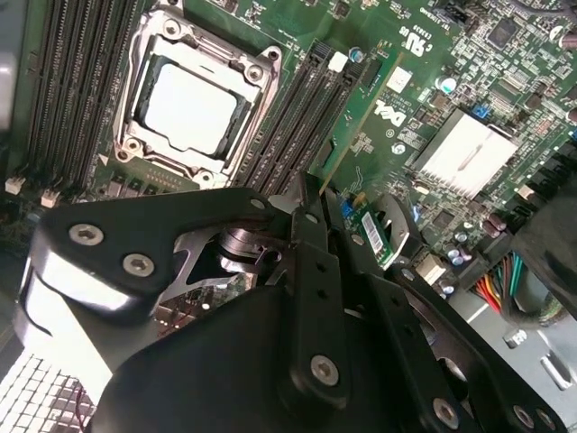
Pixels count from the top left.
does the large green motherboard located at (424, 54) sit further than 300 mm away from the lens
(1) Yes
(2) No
2
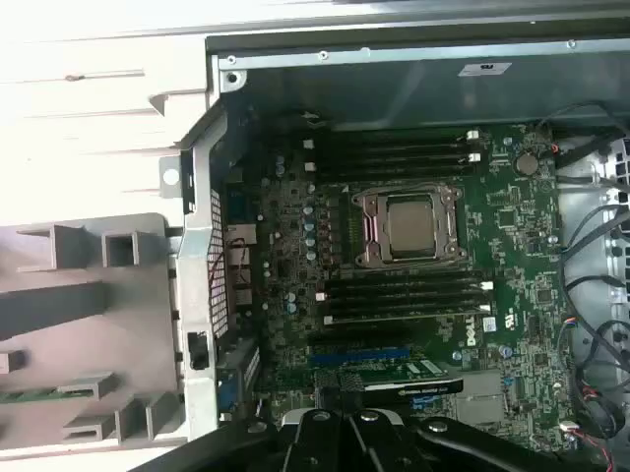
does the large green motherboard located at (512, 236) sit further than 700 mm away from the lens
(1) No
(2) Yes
1
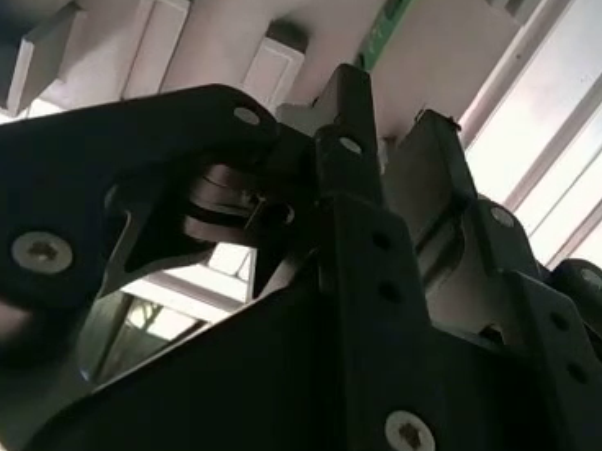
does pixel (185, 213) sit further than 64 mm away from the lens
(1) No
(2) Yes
2
